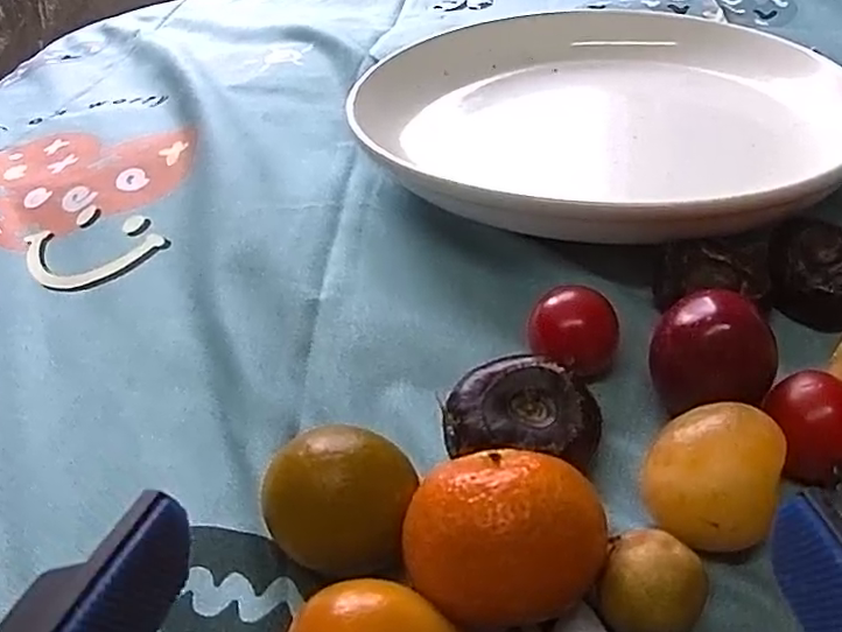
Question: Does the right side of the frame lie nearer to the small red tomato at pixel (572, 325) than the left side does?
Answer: yes

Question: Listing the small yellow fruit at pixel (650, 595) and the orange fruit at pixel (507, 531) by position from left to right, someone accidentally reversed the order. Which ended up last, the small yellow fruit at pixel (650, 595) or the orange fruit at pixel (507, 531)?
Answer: the orange fruit

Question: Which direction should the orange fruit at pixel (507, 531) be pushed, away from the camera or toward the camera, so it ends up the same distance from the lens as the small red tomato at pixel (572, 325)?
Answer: away from the camera

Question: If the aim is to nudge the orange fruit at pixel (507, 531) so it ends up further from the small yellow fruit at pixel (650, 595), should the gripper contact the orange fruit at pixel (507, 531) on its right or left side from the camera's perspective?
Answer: right

